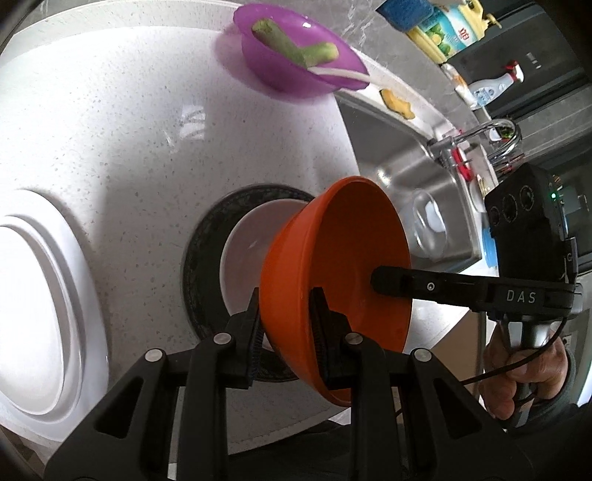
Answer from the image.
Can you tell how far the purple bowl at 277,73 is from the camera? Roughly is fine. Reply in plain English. The purple bowl at 277,73 sits about 269 millimeters away.
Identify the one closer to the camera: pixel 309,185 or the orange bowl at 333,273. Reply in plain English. the orange bowl at 333,273
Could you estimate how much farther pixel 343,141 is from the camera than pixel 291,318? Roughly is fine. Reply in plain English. Around 294 millimeters deeper.
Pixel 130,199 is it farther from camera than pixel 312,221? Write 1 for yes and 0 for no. 1
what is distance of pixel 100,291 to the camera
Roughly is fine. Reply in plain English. Somewhere near 153 millimeters.
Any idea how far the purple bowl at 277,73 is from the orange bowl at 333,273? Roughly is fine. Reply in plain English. Close to 293 millimeters.
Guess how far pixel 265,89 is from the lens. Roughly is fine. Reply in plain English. It's about 309 millimeters away.
